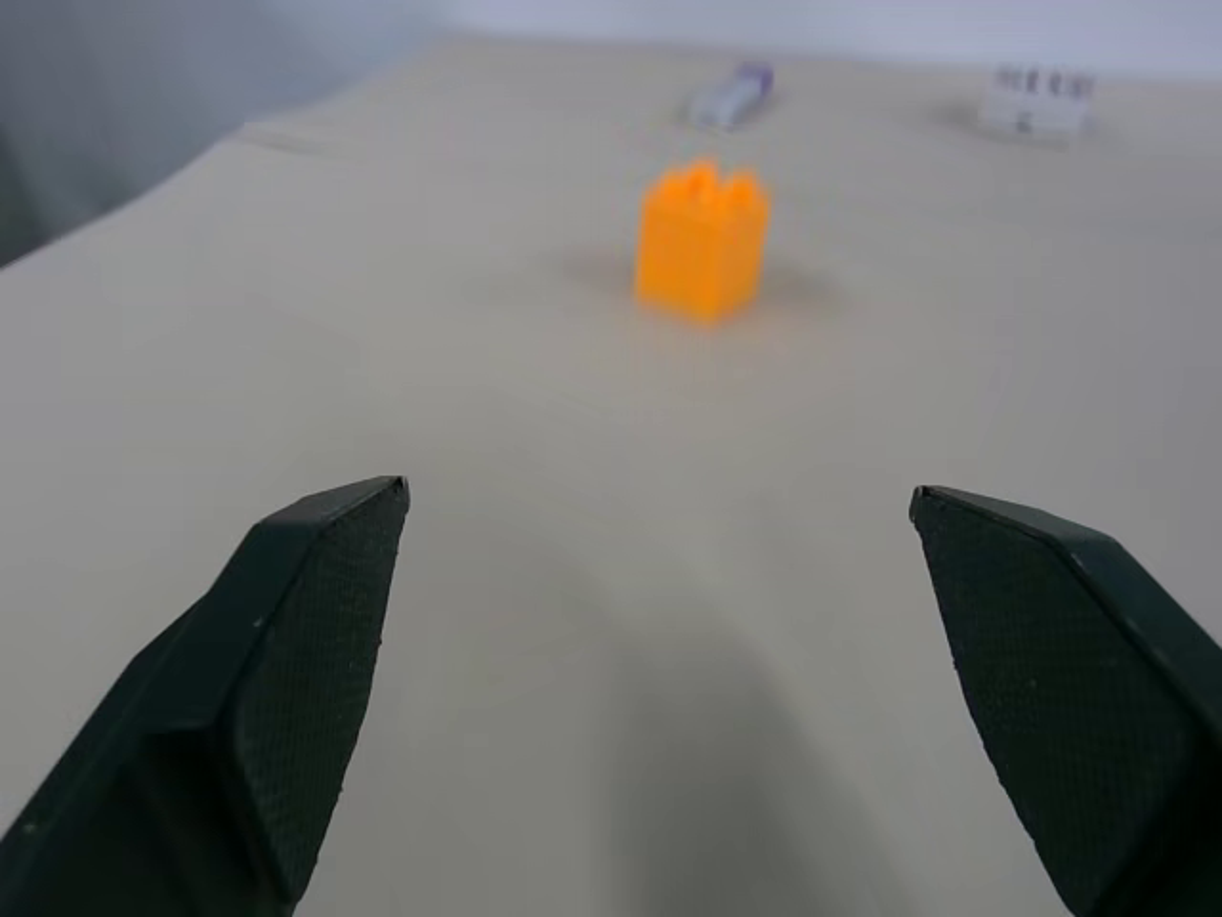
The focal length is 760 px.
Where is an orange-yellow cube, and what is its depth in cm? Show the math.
Position in the image: (705, 237)
Opposite edges: (640, 231), (762, 251)
Span in pixels = sqrt((762 - 640)^2 + (251 - 231)^2) = 124 px
Physical span ≈ 4.1 cm
Depth = focal length * physical span / span in pixels = 760 * 4.1 / 124 = 25.1 cm
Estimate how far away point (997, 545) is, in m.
0.08
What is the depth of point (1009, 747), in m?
0.08
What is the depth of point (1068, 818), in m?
0.07
